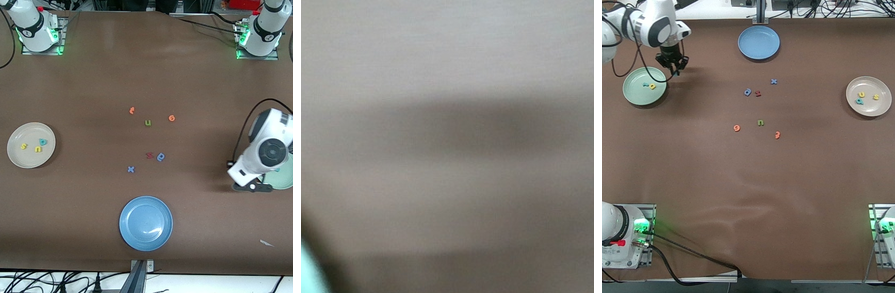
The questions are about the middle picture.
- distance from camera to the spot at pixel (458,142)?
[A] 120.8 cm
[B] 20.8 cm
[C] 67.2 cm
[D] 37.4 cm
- [B] 20.8 cm
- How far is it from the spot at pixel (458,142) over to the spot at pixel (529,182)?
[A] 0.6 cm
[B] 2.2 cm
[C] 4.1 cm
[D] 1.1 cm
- [C] 4.1 cm
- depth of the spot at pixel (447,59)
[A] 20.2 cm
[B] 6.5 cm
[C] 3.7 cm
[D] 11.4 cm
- [A] 20.2 cm
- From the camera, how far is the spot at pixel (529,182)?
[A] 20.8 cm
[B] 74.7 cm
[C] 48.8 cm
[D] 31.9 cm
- [A] 20.8 cm
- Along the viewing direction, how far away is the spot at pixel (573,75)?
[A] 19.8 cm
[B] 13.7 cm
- [A] 19.8 cm
